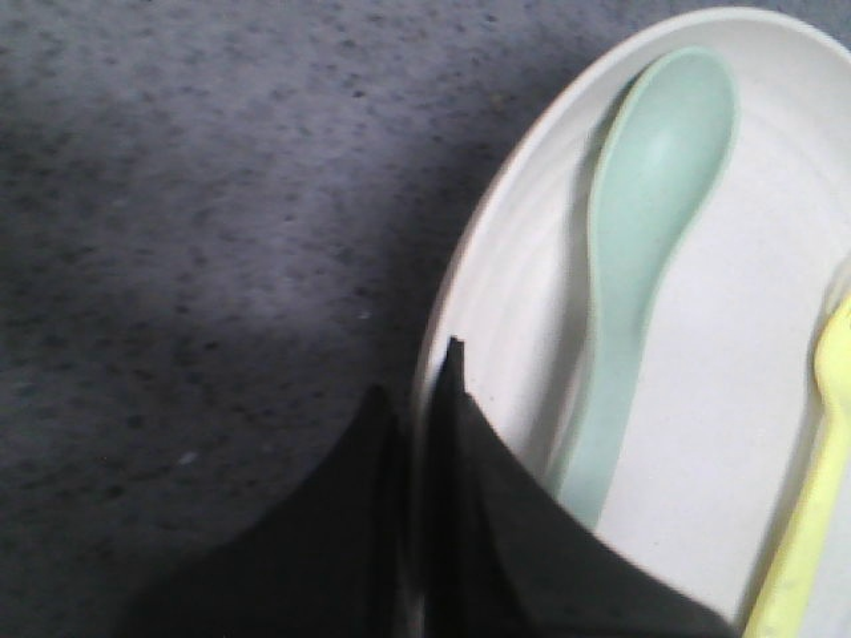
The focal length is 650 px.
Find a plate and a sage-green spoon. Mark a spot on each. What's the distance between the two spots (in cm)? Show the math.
Plate: pixel (725, 408), depth ≈ 19.6 cm
Sage-green spoon: pixel (666, 149), depth ≈ 17.8 cm
Difference across the image ≈ 7.7 cm
Depth difference = 19.6 - 17.8 = 1.8 cm
Distance = √(difference across the image² + depth difference²) = √(7.7² + 1.8²) = 7.9 cm
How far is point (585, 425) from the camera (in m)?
0.168
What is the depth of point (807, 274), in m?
0.212
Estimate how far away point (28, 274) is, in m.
0.122
